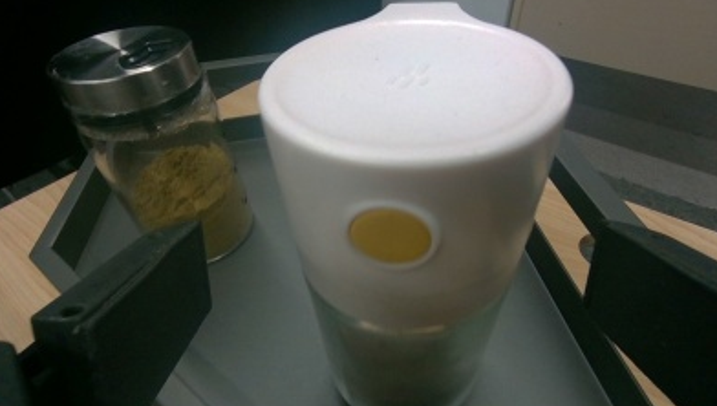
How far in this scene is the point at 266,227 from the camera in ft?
0.741

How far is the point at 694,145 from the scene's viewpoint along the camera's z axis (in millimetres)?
1440

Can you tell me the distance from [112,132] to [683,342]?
0.577ft

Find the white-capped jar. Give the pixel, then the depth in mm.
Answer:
(414, 214), 78 mm

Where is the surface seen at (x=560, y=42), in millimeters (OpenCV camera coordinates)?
(631, -500, 1234)

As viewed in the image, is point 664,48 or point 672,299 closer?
point 672,299

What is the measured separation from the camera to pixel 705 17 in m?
0.985

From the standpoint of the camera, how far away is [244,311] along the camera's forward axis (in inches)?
7.40

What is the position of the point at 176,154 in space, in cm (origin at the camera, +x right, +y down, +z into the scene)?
(-7.5, -2.0, 16.3)

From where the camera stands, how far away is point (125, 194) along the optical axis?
0.171 meters

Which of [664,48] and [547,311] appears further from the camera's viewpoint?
[664,48]

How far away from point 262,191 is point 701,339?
8.65 inches

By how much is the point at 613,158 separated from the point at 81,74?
1636 mm

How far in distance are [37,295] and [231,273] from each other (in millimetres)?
251

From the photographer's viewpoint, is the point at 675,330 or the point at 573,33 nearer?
the point at 675,330

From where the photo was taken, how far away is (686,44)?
3.413ft

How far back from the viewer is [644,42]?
1.096 m

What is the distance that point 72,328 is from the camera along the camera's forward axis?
55mm
